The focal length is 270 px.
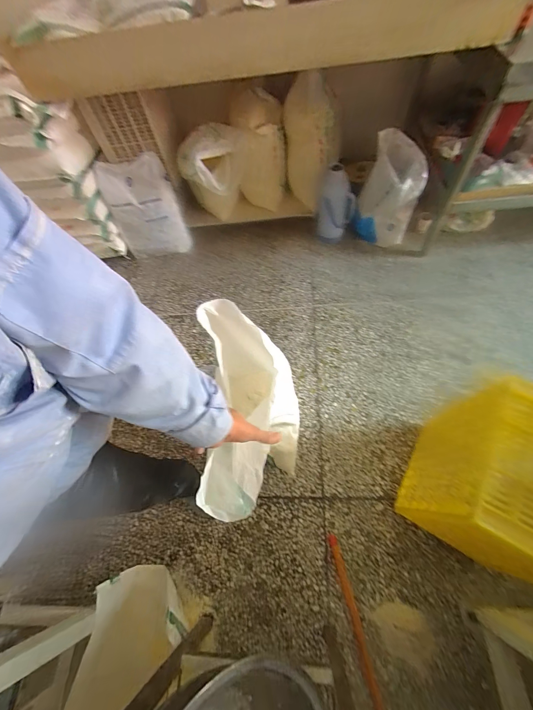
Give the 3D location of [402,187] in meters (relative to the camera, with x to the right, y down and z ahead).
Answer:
(0.581, -0.715, 1.166)

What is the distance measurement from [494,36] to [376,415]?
1.296 meters

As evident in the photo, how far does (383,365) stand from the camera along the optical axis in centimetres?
122.1

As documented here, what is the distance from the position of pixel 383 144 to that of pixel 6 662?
6.503 ft

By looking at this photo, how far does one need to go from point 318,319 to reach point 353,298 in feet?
0.723

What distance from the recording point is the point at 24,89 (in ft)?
3.227

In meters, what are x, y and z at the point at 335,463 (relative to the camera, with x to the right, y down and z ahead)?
(0.267, 0.418, 1.056)

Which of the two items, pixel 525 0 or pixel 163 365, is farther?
pixel 525 0

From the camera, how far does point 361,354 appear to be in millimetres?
1256

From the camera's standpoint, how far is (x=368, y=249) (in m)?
1.510

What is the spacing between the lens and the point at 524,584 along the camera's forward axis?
2.807ft

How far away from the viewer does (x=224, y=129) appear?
1.309 meters

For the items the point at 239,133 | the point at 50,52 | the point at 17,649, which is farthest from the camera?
the point at 239,133

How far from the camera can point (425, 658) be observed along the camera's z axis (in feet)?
2.587

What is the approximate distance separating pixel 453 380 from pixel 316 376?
1.872 ft

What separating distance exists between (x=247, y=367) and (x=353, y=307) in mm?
680

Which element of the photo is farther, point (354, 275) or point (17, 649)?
point (354, 275)

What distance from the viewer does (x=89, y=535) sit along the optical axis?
3.328 ft

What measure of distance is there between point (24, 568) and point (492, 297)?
221.4cm

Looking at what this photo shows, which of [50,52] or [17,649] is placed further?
[50,52]

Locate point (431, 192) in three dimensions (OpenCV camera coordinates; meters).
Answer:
(0.843, -0.835, 1.398)

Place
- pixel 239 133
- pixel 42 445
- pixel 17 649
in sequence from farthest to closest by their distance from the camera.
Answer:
pixel 239 133 > pixel 17 649 > pixel 42 445

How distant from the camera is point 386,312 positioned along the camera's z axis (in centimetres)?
133.4
